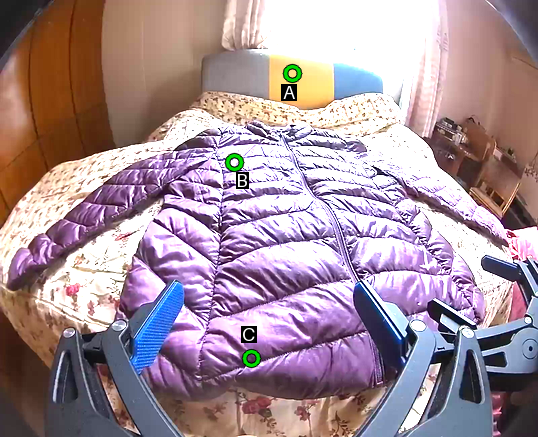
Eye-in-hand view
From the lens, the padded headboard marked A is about 35.6 inches away.
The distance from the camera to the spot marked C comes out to 5.2 inches.
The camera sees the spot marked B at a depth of 14.6 inches.
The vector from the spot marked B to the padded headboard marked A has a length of 35.5 inches.
